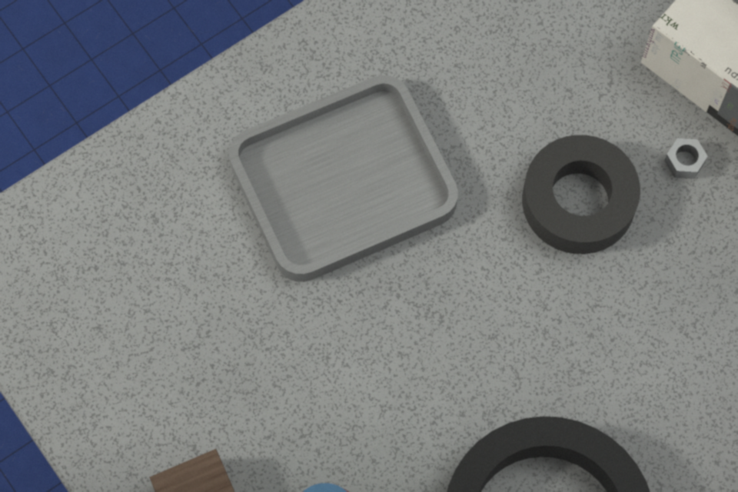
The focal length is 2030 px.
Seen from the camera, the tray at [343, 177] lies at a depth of 111 cm.
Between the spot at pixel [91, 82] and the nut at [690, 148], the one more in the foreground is the nut at [690, 148].
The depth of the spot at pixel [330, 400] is 107 cm.
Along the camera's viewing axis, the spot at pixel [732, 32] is 109 cm out.
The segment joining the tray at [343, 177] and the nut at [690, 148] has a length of 19 cm.
